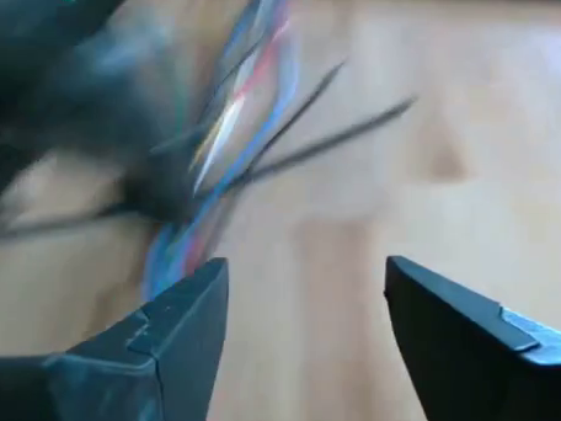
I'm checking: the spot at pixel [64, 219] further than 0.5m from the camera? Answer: no
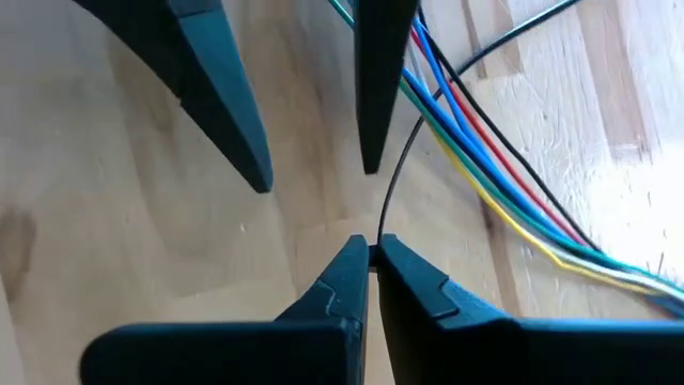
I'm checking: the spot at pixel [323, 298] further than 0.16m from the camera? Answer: no
